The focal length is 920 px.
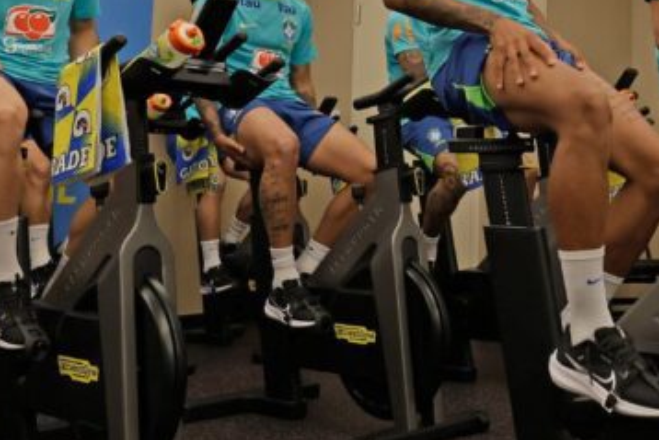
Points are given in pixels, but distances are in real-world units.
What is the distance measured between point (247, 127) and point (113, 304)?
125cm

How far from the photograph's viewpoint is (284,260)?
2.97 meters

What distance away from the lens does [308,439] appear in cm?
273

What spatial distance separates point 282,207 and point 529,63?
4.88ft

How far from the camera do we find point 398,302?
8.66 feet

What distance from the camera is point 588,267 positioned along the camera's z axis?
1.57 metres

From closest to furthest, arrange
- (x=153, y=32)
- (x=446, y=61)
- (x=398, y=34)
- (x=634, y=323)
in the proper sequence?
(x=634, y=323) → (x=446, y=61) → (x=398, y=34) → (x=153, y=32)

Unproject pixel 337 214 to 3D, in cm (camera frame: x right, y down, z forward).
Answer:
(3, -2, 331)

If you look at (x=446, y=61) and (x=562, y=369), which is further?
(x=446, y=61)

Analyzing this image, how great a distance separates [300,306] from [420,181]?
976 millimetres

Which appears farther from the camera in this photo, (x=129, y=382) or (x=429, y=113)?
(x=429, y=113)

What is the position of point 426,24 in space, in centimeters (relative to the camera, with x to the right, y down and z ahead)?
(22, -44, 203)

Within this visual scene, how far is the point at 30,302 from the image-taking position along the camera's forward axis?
228 centimetres

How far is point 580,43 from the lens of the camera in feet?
17.5

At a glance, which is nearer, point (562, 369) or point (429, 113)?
point (562, 369)

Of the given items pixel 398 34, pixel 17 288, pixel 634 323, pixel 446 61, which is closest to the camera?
pixel 634 323

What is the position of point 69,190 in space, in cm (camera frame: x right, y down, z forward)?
(-133, -15, 482)

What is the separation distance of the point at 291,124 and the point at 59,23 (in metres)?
0.86

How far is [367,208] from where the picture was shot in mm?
2816

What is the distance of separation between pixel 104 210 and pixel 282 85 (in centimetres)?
144

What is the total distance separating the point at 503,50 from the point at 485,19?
8cm

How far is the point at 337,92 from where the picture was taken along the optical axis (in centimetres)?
599

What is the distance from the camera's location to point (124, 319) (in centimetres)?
200
